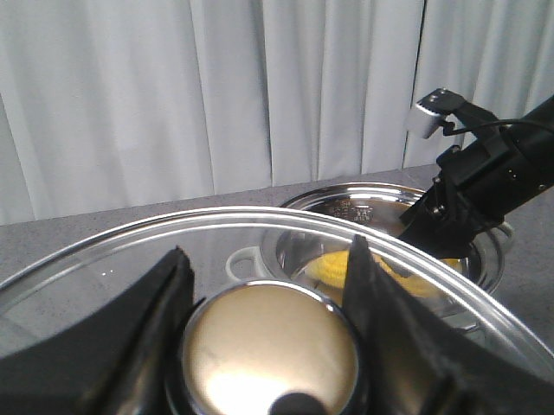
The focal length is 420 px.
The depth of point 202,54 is 0.682 m.
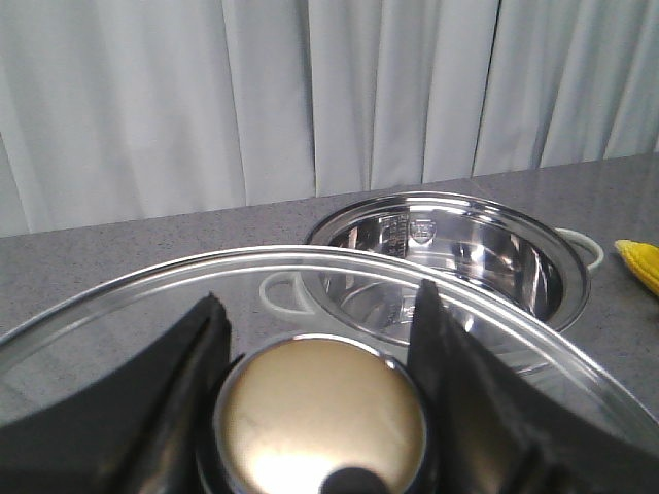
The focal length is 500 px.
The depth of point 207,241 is 0.721 m.
